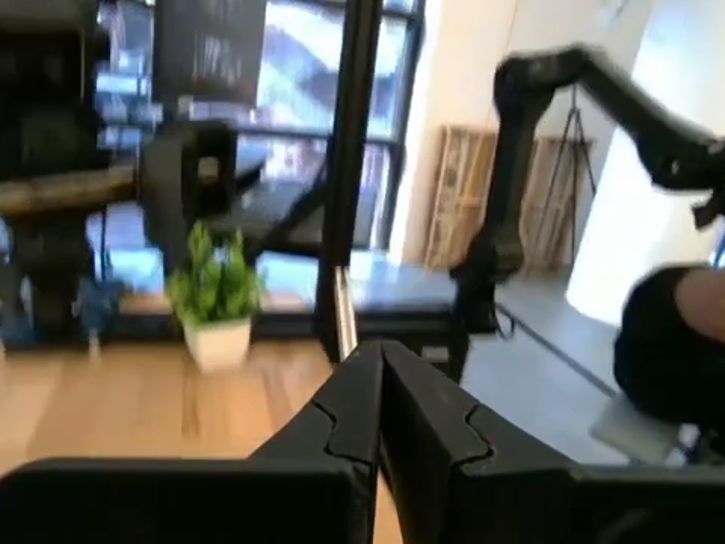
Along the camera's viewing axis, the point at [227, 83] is 119.5 cm out.
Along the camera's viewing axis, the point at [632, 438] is 62.1 cm out.
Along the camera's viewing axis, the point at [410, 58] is 337.6 cm out.
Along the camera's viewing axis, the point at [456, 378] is 80.1 cm out.
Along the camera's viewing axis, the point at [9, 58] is 19.3 cm out.
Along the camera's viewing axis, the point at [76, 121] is 22.5 cm out.
